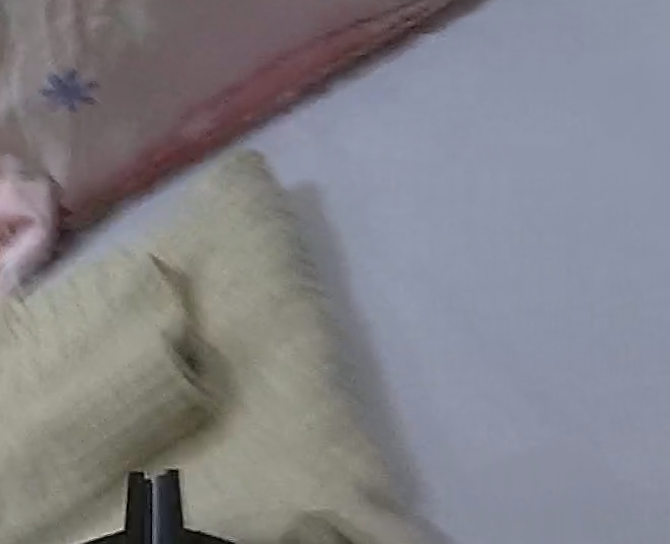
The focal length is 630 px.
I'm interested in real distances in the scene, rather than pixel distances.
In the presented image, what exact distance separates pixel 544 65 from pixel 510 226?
83mm

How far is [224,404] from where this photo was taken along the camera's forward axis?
18.0 centimetres

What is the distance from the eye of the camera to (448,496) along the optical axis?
14.8 cm

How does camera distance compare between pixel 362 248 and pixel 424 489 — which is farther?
pixel 362 248

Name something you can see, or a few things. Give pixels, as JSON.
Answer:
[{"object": "sweater", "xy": [54, 428]}]

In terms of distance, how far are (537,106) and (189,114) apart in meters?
0.143

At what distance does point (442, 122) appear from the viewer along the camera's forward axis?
0.763 ft

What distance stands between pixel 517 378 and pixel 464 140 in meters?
0.097

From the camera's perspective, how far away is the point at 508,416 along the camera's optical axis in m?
0.156

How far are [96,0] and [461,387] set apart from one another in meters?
0.180

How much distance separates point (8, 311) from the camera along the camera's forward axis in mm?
240

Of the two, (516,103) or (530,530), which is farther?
(516,103)

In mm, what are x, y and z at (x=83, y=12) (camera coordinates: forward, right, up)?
(200, -86, 99)

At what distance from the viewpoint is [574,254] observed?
0.581ft

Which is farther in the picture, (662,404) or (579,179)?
(579,179)

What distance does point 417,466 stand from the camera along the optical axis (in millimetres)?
156

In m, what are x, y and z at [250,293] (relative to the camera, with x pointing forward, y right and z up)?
(0.199, -0.027, -0.007)

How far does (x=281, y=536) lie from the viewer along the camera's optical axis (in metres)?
0.144
